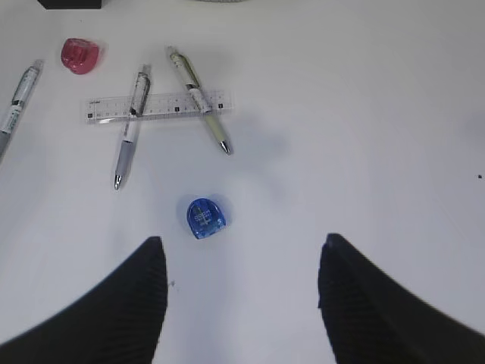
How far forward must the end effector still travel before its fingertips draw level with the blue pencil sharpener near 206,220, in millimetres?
about 236 mm

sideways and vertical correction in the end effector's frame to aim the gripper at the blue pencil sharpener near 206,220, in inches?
left by 1.2 in and down by 5.5 in

